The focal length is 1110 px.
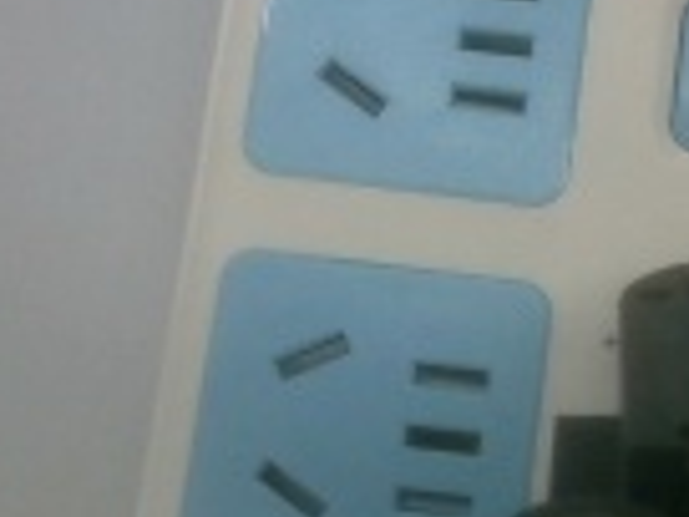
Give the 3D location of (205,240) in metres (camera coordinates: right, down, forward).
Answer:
(-0.014, -0.002, 0.121)

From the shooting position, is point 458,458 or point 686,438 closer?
point 686,438

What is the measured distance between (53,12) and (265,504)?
80 millimetres

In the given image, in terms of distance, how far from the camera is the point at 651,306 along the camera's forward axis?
10.2 cm

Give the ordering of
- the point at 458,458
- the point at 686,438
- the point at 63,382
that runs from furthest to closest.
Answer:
the point at 63,382, the point at 458,458, the point at 686,438

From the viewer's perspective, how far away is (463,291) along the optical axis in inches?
4.50

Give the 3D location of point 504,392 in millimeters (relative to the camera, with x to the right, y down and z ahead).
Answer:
(16, 14, 112)

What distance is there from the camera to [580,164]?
0.11 meters

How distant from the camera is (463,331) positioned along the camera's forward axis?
11.4 centimetres

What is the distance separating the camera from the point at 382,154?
118mm

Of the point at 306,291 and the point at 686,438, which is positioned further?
the point at 306,291

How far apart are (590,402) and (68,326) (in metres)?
0.07

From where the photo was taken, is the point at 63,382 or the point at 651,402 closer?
the point at 651,402

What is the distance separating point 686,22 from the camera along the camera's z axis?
4.51 inches

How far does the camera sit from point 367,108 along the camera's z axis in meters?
0.12

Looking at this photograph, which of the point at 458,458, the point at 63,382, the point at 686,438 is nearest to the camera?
the point at 686,438

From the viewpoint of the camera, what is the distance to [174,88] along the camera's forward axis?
0.16 meters

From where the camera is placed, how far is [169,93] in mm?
156

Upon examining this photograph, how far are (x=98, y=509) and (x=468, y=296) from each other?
0.06 m

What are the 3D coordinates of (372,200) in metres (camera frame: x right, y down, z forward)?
(0.003, -0.006, 0.118)

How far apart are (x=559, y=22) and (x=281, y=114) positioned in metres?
0.03

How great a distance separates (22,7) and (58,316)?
0.04 m
